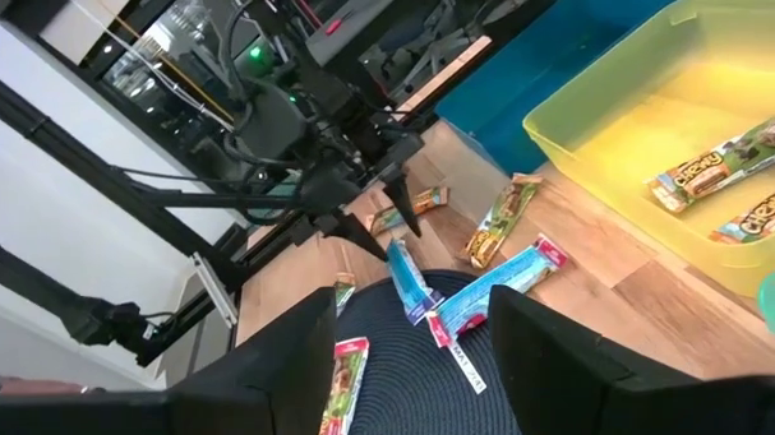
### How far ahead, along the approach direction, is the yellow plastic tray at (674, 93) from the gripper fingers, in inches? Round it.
13 in

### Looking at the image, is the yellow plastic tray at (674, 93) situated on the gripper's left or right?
right

